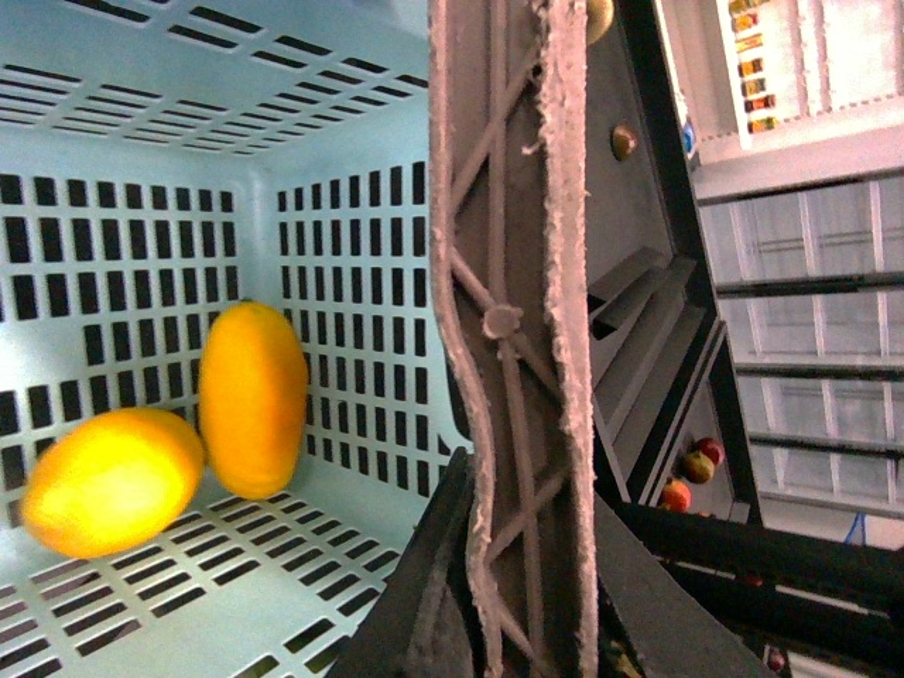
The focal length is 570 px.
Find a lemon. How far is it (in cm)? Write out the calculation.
Location: (115, 482)
Endpoints: (74, 428), (152, 537)
Size in pixels = √((152 - 74)² + (537 - 428)²) = 134 px
Actual size ≈ 6.6 cm
Depth = focal length · actual size / size in pixels = 570 · 6.6 / 134 = 28.1 cm
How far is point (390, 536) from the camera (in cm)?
31.6
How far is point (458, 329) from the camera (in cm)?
6.9
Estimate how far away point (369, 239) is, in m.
0.31
